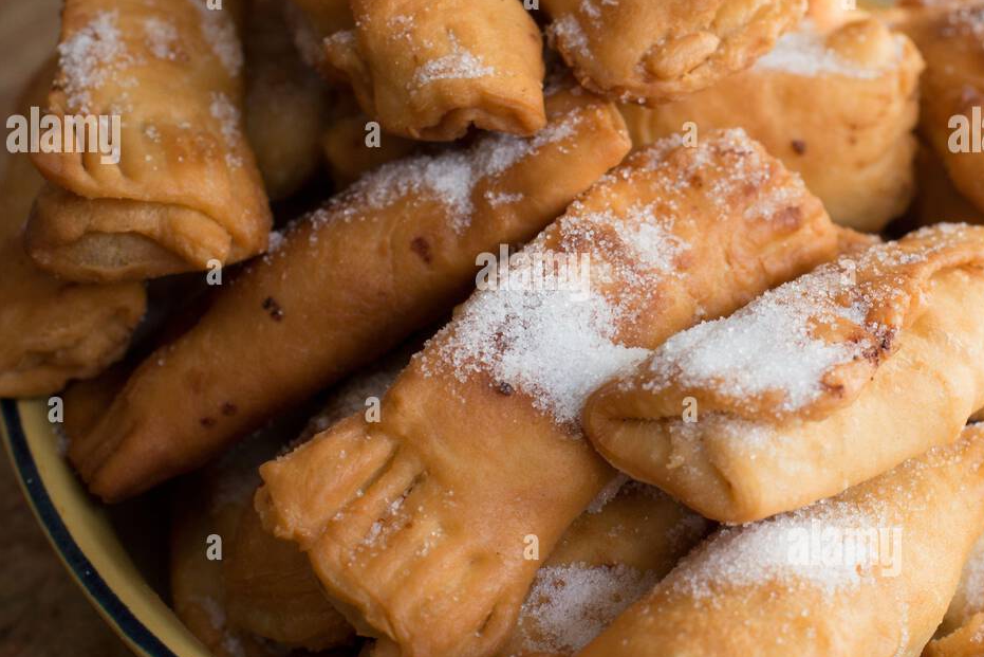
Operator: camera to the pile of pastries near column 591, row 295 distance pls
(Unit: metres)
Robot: It's about 0.474 metres away.
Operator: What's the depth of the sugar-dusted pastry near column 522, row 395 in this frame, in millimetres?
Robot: Its depth is about 462 millimetres.
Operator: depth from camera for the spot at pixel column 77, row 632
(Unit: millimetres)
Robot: Somewhere near 556 millimetres.
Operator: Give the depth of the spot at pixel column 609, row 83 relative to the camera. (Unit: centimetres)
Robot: 49.2 centimetres from the camera.
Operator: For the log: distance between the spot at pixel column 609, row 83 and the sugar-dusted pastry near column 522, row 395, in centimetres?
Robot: They're about 7.0 centimetres apart.
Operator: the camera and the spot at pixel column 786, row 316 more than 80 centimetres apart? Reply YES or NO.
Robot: NO
